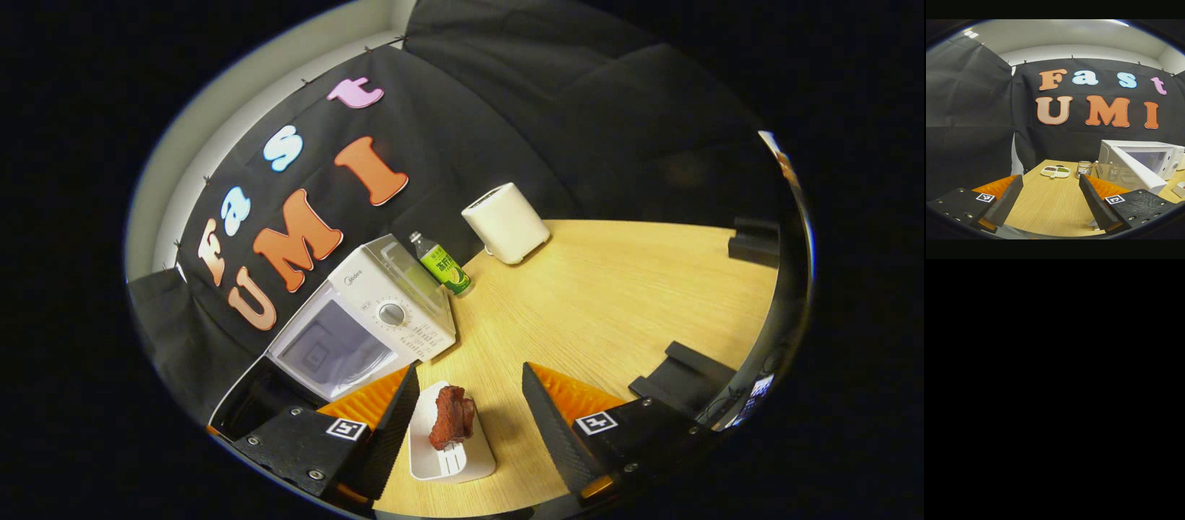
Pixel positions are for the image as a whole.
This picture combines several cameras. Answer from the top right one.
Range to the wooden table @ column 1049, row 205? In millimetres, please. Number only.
333
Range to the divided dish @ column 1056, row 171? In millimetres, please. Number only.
657
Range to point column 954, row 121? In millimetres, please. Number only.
483
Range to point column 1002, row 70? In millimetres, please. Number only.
920
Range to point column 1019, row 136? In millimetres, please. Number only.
1085
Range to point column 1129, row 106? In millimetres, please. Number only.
810
